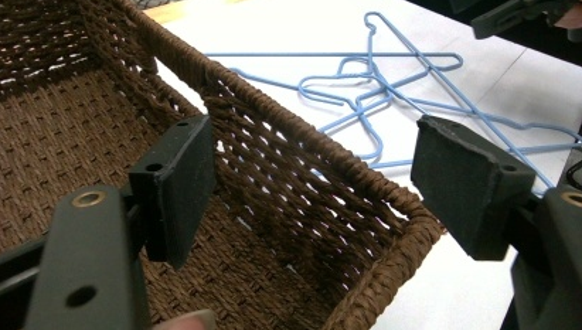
What's the camera depth reading for point [432, 213]? Answer in a sentence.
Point [432, 213] sits 110 millimetres from the camera.
camera to point [360, 308] distance pls
Answer in a sentence.
In camera coordinates, point [360, 308] has a depth of 91 millimetres.
Determine whether point [374, 278] or point [232, 198] is closer to the camera. Answer in a sentence.
In the comparison between point [374, 278] and point [232, 198], the closer to the camera is point [374, 278].
Would point [153, 264] be farther from the viewpoint than point [373, 146]?
no
From where this photo was taken, how far away is point [146, 114]? Answer in a sentence.
Point [146, 114] lies at roughly 301 millimetres from the camera.
